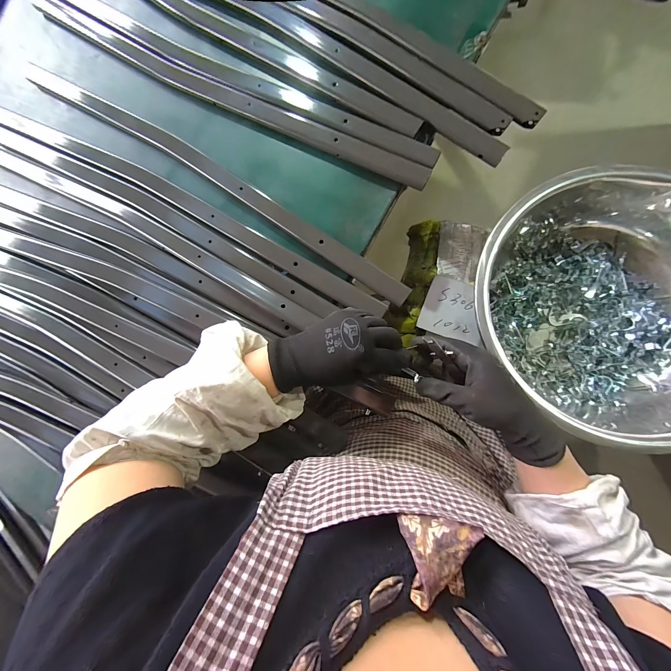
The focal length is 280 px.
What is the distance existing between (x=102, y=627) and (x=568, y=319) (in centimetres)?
64.3

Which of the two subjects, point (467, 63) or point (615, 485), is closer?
point (615, 485)

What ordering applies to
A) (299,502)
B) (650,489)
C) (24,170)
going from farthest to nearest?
1. (650,489)
2. (24,170)
3. (299,502)

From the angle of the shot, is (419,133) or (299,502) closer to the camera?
(299,502)

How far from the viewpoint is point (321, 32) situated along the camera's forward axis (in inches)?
16.61

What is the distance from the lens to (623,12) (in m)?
1.161

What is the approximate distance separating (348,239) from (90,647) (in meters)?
0.411

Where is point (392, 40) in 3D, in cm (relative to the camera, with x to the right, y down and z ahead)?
(8.3, -43.0, 41.1)

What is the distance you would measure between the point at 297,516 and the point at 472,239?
1.687 feet

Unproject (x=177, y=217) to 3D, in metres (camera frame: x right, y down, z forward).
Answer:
(-0.231, -0.172, 0.412)

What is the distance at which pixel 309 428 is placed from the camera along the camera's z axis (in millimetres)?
376

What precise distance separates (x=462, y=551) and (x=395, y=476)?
0.073m

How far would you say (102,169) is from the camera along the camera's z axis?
440 millimetres

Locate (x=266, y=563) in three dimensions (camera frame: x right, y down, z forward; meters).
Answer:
(-0.043, 0.142, 0.175)

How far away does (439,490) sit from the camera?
0.233m

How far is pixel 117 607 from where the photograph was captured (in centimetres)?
16.2

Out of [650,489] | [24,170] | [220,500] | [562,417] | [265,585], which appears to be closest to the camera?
[265,585]

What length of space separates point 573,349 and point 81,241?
2.617ft

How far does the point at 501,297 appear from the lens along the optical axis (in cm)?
48.2

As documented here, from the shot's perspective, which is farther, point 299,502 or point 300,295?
point 300,295

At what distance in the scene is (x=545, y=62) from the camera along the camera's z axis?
1107 millimetres

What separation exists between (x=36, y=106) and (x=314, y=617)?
798 mm

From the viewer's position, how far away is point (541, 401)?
1.205ft
